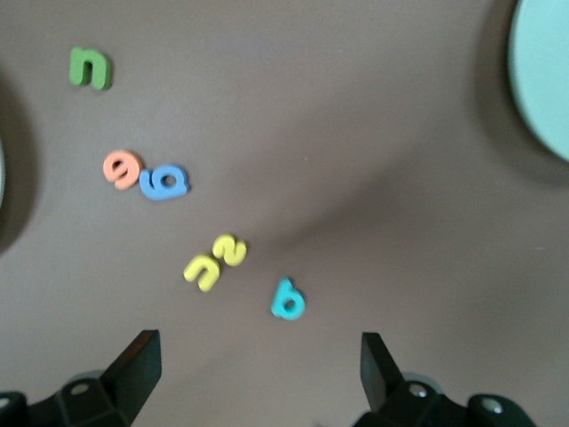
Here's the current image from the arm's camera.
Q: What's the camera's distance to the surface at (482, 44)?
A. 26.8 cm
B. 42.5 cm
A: A. 26.8 cm
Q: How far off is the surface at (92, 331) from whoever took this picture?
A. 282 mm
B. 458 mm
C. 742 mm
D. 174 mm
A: A. 282 mm
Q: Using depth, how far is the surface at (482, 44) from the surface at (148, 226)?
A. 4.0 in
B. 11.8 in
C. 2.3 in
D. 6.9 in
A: B. 11.8 in
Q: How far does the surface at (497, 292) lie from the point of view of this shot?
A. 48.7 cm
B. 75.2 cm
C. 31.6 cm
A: C. 31.6 cm
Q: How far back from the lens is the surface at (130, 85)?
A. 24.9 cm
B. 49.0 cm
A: A. 24.9 cm
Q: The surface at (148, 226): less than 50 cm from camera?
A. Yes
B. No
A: A. Yes
